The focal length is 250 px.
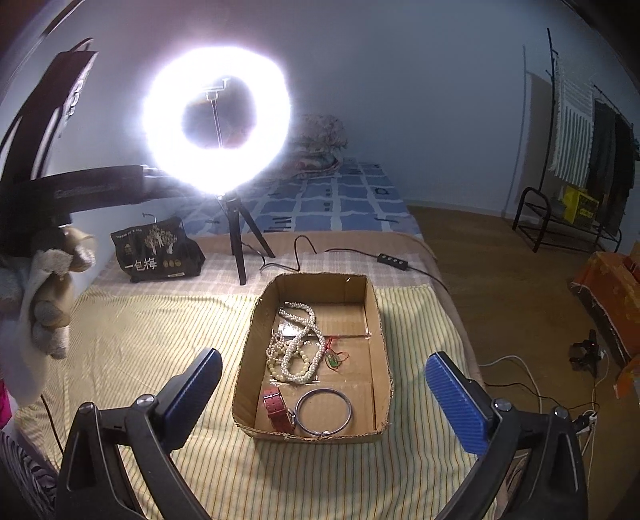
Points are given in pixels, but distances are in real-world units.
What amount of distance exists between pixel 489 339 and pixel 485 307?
0.590 ft

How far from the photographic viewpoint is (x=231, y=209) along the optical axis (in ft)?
1.535

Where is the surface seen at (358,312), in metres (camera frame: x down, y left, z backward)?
(0.059, -0.063, -0.417)

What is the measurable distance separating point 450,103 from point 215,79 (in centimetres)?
164.3

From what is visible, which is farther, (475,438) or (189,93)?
(189,93)

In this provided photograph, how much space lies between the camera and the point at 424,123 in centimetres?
132.6

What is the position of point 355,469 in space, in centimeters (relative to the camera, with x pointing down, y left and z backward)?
(22.3, -4.0, -22.1)

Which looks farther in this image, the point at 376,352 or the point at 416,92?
the point at 416,92

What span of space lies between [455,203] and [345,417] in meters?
1.895

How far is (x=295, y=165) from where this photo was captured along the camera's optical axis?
3.676ft

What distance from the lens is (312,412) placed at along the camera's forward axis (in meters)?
0.281

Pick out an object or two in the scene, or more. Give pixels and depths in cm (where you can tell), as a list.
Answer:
- pearl necklace [298,348]
- cardboard box [356,360]: 34.5 cm

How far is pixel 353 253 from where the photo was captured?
58.0 cm

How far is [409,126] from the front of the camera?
4.465ft

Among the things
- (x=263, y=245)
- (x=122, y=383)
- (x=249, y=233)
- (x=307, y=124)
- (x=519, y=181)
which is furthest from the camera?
(x=519, y=181)

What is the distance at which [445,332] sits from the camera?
36.7 centimetres

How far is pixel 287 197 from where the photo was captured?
96.4 cm

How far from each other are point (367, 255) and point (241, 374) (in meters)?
0.399
